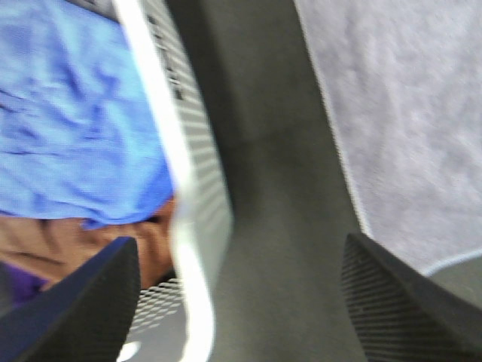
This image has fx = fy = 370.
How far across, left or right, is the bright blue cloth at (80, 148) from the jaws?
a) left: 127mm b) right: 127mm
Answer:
a)
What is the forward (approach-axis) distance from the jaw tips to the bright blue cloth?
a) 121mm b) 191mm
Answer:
b)
